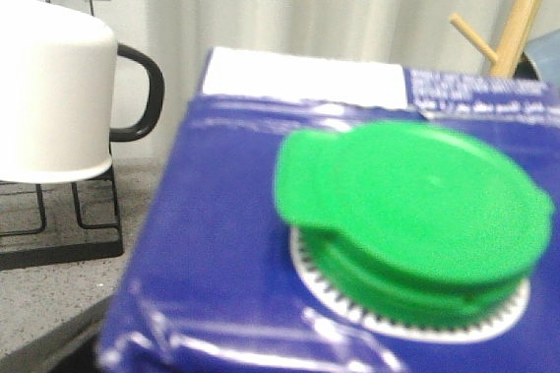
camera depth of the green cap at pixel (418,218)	56 millimeters
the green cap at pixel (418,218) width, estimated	32 millimeters
